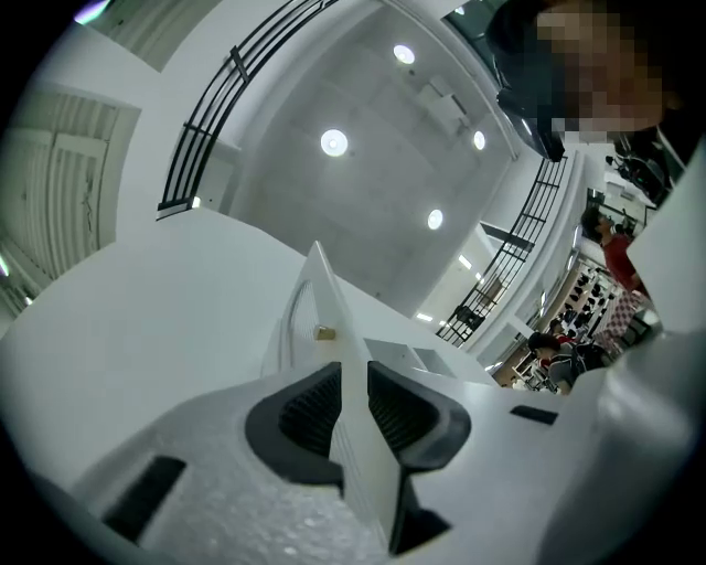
### Check if point (228, 193) is closer to camera than point (424, 222).
Options: Yes | No
Yes

### Work out how far point (245, 358) is from the camera's viewpoint.
Options: 0.56 m | 0.31 m
0.56 m

### farther from camera: point (233, 264) than point (396, 366)?
Options: No | Yes
Yes

### How far is point (475, 203) from me, looking through this camera?
Options: 3.03 m | 1.90 m | 4.85 m
4.85 m

### Compute the depth of point (339, 220) in camera coordinates.
Options: 18.32 m | 9.10 m | 4.53 m | 36.86 m
4.53 m

